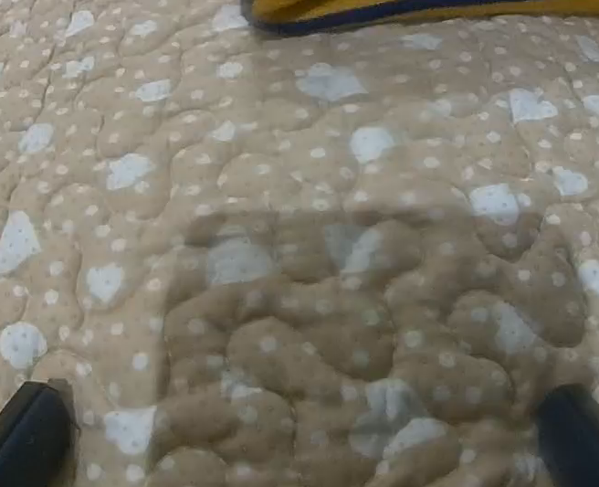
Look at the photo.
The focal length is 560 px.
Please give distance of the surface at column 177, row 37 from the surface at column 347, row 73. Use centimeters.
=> 6.0 centimeters
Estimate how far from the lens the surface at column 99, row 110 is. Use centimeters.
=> 15.9 centimeters
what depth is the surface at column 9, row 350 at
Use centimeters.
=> 11.6 centimeters
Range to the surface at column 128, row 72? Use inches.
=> 6.6 inches
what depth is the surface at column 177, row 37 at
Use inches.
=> 7.0 inches
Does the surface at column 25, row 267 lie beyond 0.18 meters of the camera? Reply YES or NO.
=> NO
